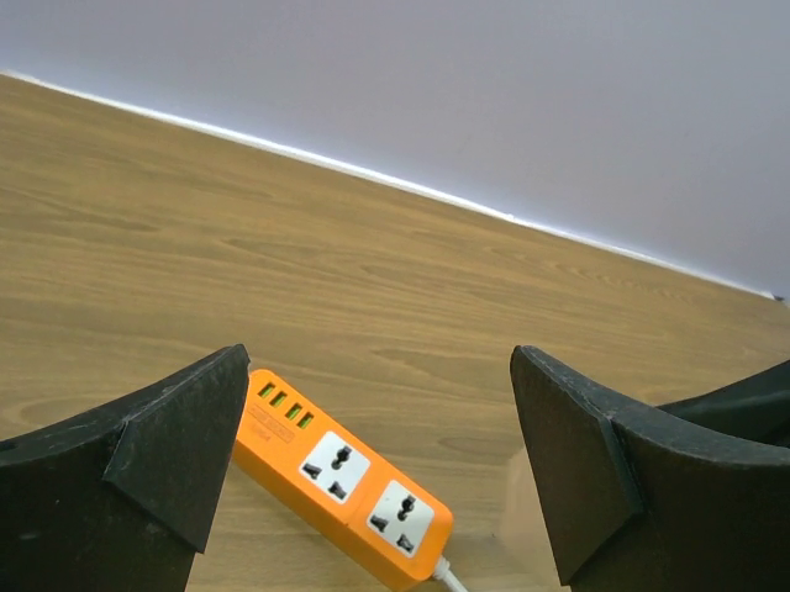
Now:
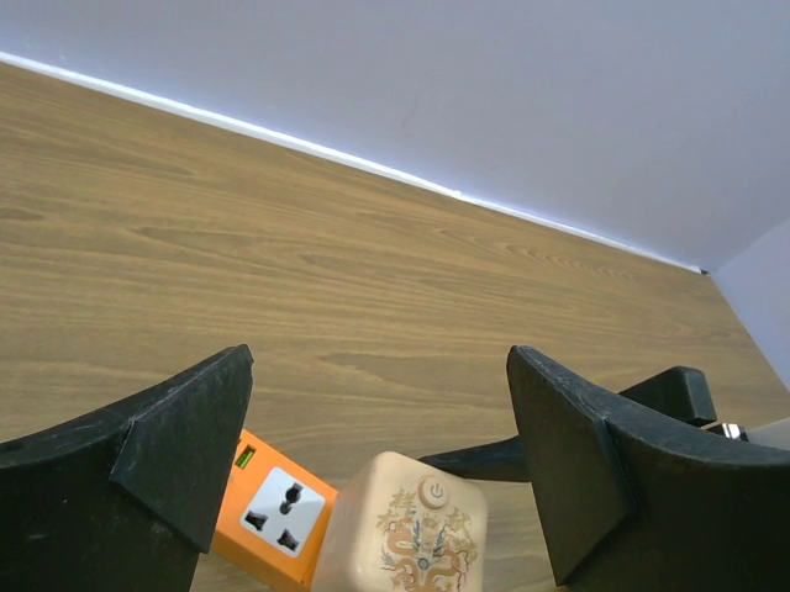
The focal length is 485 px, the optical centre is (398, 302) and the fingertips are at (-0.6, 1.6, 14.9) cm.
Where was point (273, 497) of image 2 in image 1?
[327, 454]
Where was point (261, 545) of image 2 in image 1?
[315, 491]
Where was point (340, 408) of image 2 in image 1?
[389, 395]
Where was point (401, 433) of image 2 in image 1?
[443, 421]
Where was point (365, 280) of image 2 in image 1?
[417, 289]
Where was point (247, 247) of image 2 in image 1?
[315, 257]
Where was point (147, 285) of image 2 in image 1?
[233, 284]
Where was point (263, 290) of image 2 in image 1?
[327, 293]
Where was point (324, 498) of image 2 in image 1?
[369, 461]
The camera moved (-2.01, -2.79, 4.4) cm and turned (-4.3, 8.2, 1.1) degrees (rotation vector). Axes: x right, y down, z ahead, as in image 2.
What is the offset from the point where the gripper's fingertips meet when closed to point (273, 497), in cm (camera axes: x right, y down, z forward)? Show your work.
Match in image 1: (327, 454)
Lens distortion: small
Without the rotation = (327, 454) rotated by (4.3, -8.2, -1.1) degrees = (259, 421)
Disparity in y = 421 − 497 = -76 px
Pixels from centre = 421 − 302 = 119 px
Depth = (focal length × move down − pixels from centre × move ahead) ÷ disparity = (485 × (-2.79) − 119 × 4.4) ÷ (-76) = (-1353.15 − 523.6) ÷ (-76) = -1876.75 ÷ (-76) = 24.7 cm
Right of the camera = (x − centre x) × depth ÷ focal length = (273 − 398) × 24.7 ÷ 485 = -6.4 cm
Down from the camera = (y − centre y) × depth ÷ focal length = (497 − 302) × 24.7 ÷ 485 = 9.9 cm
From the fingertips = (right, down, depth) − fingertips = (-6.4, 9.9, 24.7) − (-0.6, 1.6, 14.9) = (-5.8, 8.3, 9.8) cm
Between the fingers? no
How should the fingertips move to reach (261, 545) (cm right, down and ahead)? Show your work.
Match in image 1: (315, 491)
Lens distortion: small
Without the rotation = (315, 491) rotated by (4.3, -8.2, -1.1) degrees = (248, 458)
Disparity in y = 458 − 545 = -87 px
Pixels from centre = 458 − 302 = 156 px
Depth = (focal length × move down − pixels from centre × move ahead) ÷ disparity = (485 × (-2.79) − 156 × 4.4) ÷ (-87) = (-1353.15 − 686.4) ÷ (-87) = -2039.55 ÷ (-87) = 23.4 cm
Right of the camera ≈ -6.7 cm
Down from the camera ≈ 11.9 cm
From the fingertips = (right, down, depth) − fingertips = (-6.7, 11.9, 23.4) − (-0.6, 1.6, 14.9) = (-6.1, 10.3, 8.5) cm
Between the fingers? no
